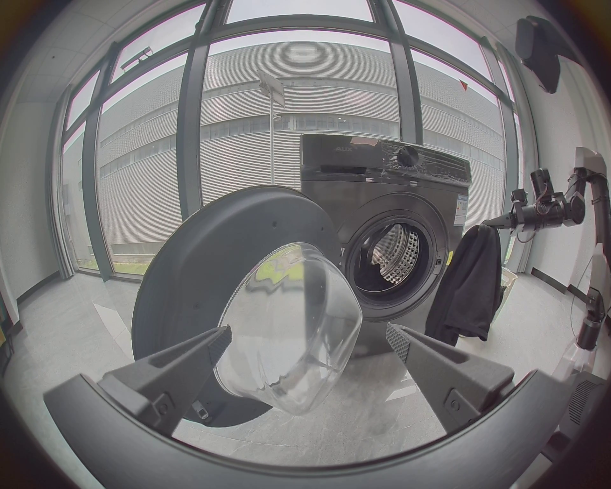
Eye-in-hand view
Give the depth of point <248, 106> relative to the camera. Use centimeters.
85.9 cm
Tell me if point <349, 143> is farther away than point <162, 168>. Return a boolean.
false
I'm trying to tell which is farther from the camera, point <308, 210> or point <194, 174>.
point <194, 174>
